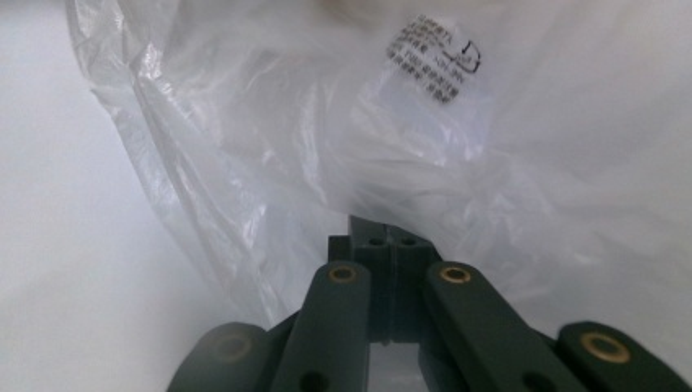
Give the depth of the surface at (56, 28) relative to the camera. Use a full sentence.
The z-distance from the camera to the surface at (56, 28) is 21.9 cm.
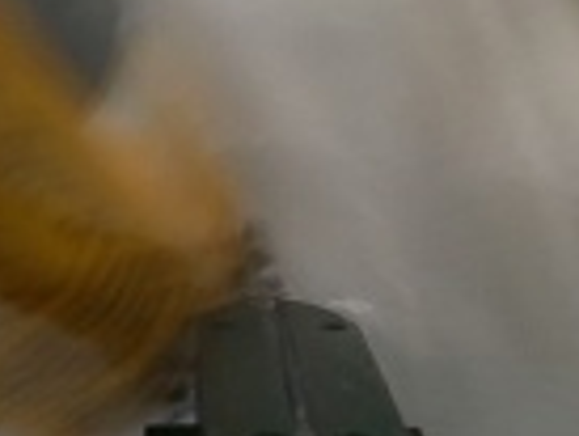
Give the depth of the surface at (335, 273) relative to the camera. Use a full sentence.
The z-distance from the camera to the surface at (335, 273) is 14.8 cm.
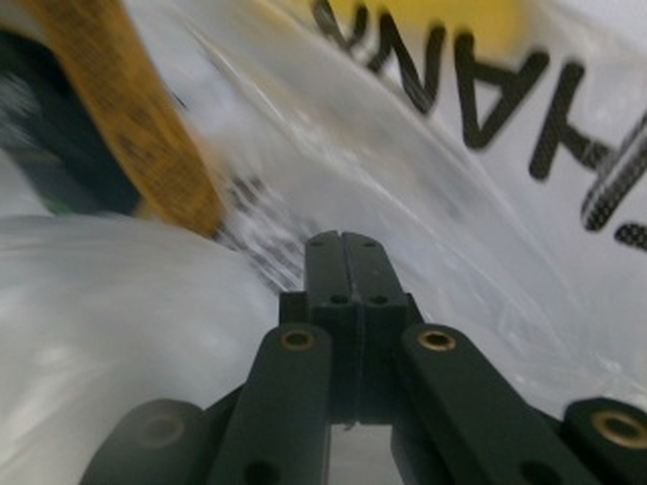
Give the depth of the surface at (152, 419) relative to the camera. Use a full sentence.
The z-distance from the camera to the surface at (152, 419) is 5.4 cm.
